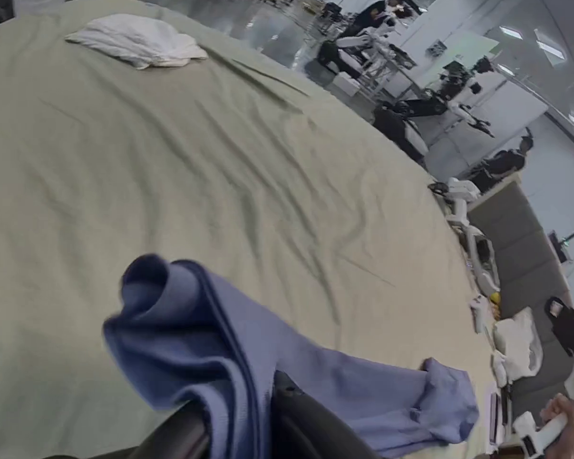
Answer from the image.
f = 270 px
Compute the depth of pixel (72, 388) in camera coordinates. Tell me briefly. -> About 141 mm from the camera.
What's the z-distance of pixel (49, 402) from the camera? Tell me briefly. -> 122 mm from the camera.
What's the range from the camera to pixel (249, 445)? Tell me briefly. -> Close to 67 mm.
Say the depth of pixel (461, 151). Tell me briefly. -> I'd estimate 2801 mm.
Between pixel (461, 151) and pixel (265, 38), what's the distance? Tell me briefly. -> approx 2775 mm
